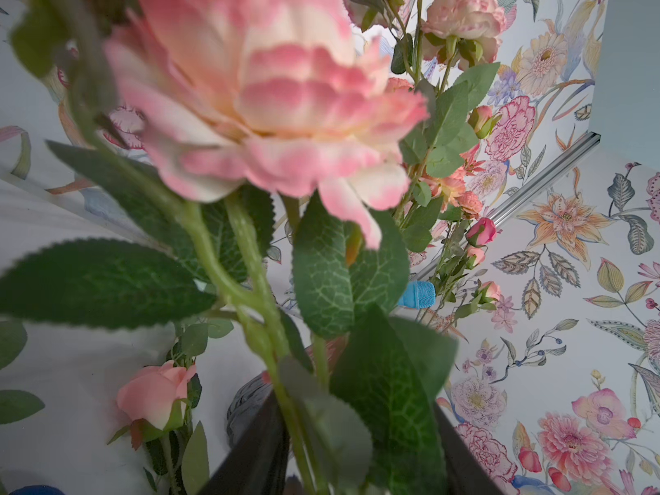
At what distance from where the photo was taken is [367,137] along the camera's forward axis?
0.061 m

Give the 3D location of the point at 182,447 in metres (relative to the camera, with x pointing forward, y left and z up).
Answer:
(0.259, 0.128, -0.165)

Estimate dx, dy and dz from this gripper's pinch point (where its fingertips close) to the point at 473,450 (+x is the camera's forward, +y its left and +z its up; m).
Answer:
(0.541, -0.331, -0.399)

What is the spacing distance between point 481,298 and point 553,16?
0.565m

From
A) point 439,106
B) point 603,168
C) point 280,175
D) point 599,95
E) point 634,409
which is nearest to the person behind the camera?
point 280,175

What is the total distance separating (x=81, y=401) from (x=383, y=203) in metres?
0.319

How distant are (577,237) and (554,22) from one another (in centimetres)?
48.6

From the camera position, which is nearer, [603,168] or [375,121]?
[375,121]

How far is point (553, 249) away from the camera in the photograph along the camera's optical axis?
71.3 centimetres

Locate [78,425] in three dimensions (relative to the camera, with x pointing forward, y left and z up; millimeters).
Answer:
(244, 202, -135)

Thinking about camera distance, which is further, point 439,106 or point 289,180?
point 439,106

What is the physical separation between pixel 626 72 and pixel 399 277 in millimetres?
933

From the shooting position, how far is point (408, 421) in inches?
2.57

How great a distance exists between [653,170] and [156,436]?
3.691ft

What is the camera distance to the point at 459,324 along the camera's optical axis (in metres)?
0.770

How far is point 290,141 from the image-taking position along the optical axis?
0.183 feet

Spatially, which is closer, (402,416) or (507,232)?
(402,416)

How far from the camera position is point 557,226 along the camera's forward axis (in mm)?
730

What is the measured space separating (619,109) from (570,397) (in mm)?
689

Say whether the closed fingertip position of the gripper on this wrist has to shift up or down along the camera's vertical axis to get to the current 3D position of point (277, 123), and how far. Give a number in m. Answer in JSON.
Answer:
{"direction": "up", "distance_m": 0.071}

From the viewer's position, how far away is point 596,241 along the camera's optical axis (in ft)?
2.181

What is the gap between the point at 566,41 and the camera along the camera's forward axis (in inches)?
21.38

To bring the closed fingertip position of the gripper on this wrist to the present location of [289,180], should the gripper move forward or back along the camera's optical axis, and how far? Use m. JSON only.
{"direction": "back", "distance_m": 0.039}

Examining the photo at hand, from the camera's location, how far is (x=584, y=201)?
2.348 feet

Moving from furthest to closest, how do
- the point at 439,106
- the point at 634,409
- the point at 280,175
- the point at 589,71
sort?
1. the point at 589,71
2. the point at 634,409
3. the point at 439,106
4. the point at 280,175

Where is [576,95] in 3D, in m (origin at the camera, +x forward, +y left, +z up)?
(0.647, -0.625, 0.362)

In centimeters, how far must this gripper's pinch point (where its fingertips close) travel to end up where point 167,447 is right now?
24.2
